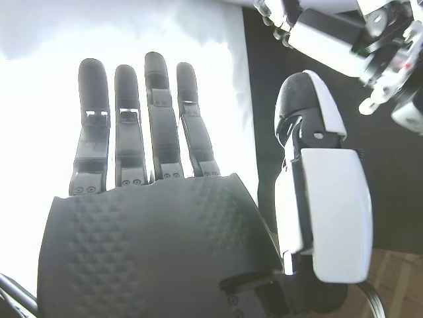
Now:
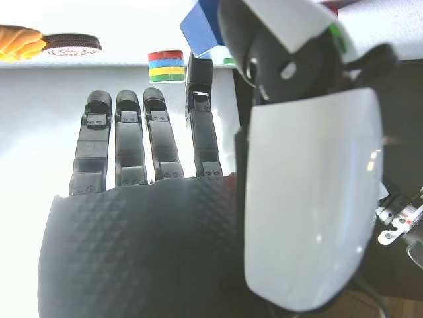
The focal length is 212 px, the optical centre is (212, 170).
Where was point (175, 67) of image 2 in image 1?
out of view
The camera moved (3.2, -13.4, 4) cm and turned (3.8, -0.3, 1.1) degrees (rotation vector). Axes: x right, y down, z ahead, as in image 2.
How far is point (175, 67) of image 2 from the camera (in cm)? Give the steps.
In image 1: out of view, so can't triangulate
Estimated depth ≈ 29.0 cm
